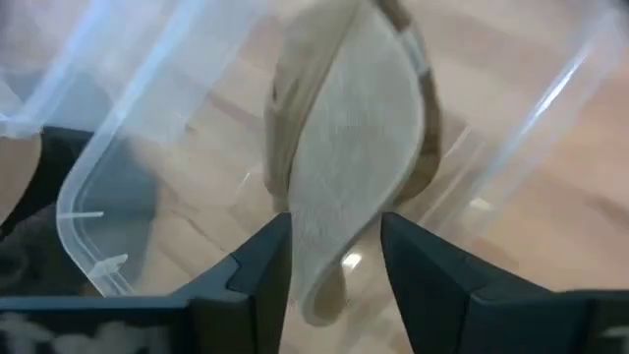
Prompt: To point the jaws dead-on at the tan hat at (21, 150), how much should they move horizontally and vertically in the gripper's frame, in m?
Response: Left 0.306 meters and down 0.031 meters

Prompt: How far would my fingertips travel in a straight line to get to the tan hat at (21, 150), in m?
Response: Approx. 0.373 meters

